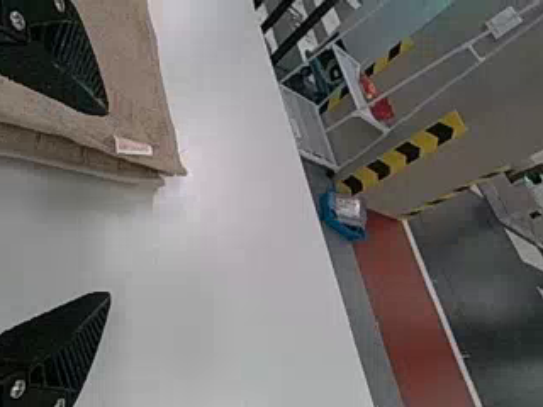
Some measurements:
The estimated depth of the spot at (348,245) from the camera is two hundred eighteen centimetres.
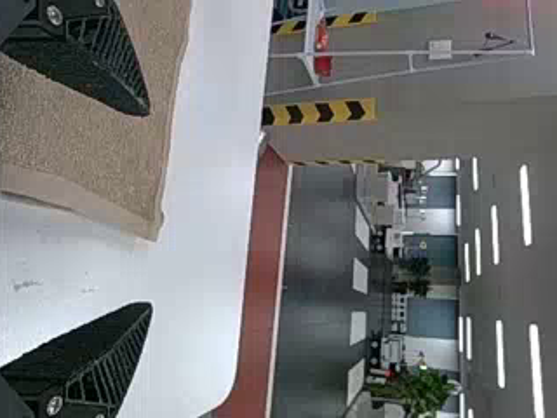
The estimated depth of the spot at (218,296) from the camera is forty-seven centimetres.
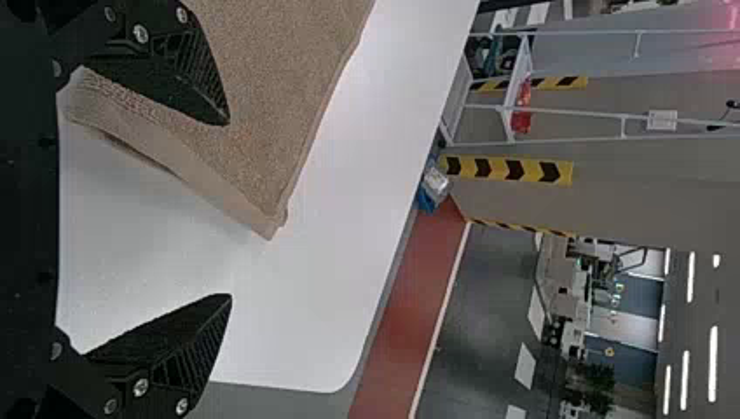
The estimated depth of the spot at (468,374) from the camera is three hundred seventy-one centimetres.
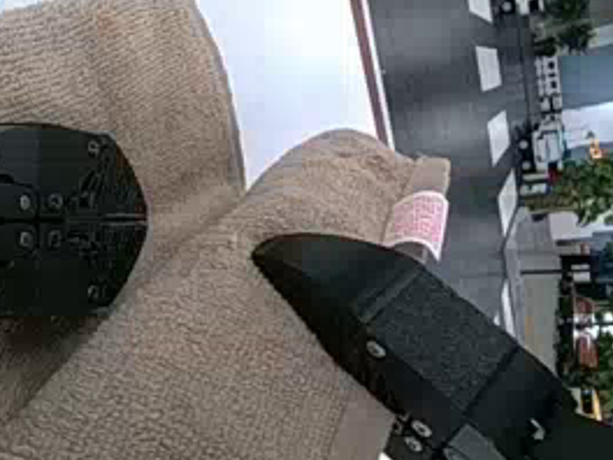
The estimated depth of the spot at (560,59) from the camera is one thousand one hundred two centimetres.
